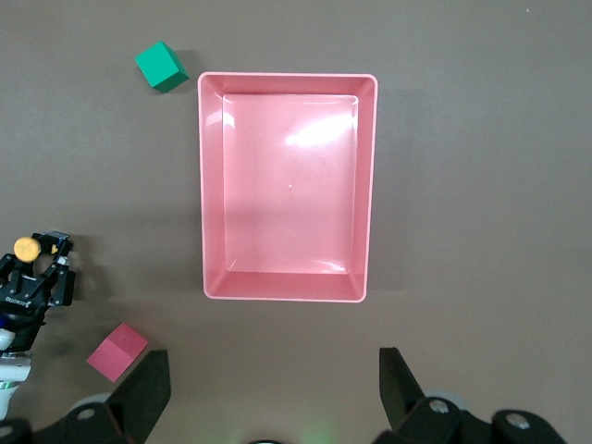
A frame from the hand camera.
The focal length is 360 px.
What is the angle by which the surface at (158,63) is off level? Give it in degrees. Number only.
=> 2
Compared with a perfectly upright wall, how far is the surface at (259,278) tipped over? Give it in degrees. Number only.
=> 5
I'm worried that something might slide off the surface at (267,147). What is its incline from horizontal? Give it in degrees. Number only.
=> 0
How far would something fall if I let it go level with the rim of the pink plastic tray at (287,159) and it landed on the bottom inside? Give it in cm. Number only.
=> 9.2
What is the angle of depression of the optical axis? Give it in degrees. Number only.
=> 79
